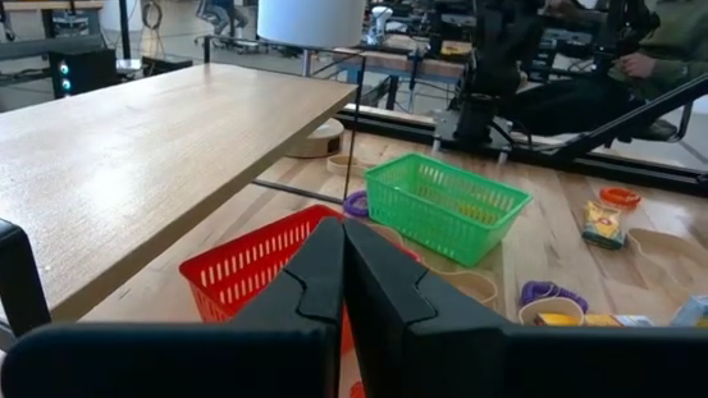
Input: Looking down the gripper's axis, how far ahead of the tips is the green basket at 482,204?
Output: 34.7 cm
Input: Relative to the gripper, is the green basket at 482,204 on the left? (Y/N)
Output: N
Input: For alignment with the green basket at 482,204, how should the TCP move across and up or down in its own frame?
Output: right by 20.1 cm, then down by 14.6 cm
